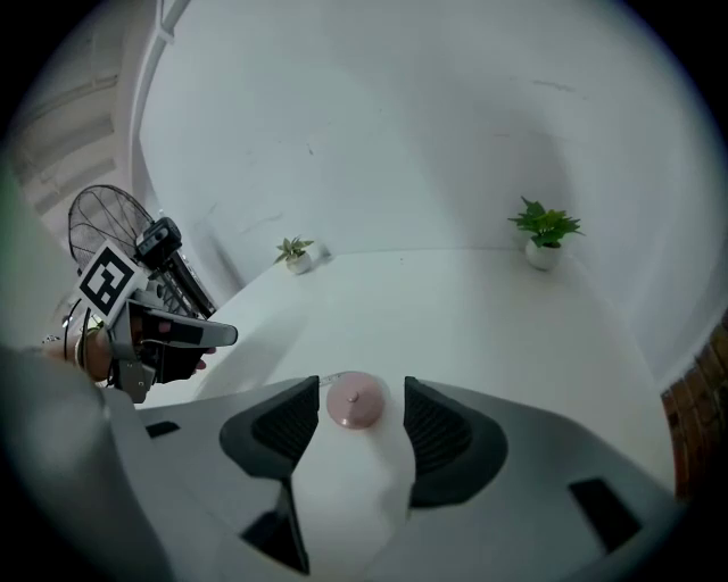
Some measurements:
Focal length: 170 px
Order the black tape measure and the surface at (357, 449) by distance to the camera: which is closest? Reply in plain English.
This image doesn't seem to have a black tape measure in it.
What's the camera's distance to the surface at (429, 370)? Use centimeters. Round it. Reply in plain English.
About 15 cm.
Checking: how far is the surface at (239, 338) from my camera right now? Use centimeters. Round it. Reply in plain English.
Roughly 26 cm from the viewpoint.
Which is the more faraway one, the tape measure or the surface at (298, 156)? Reply in plain English.
The more distant is the surface at (298, 156).
